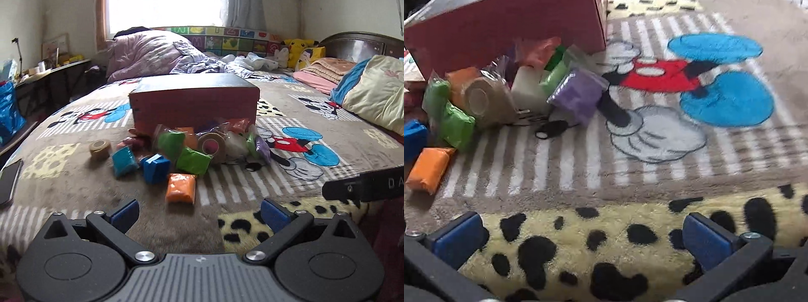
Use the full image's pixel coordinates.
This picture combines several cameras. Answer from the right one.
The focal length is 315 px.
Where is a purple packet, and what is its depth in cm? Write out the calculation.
Location: (578, 93)
Opposite edges: (562, 81), (597, 106)
Apparent size = √((597 − 562)² + (106 − 81)²) = 43 px
Physical size ≈ 4.3 cm
Distance from the camera = focal length × physical size / apparent size = 315 × 4.3 / 43 = 31.5 cm
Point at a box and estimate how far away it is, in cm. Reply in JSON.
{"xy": [514, 14], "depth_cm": 35.8}
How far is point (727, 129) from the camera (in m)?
0.260
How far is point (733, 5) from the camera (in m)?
0.428
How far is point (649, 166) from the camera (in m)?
0.254
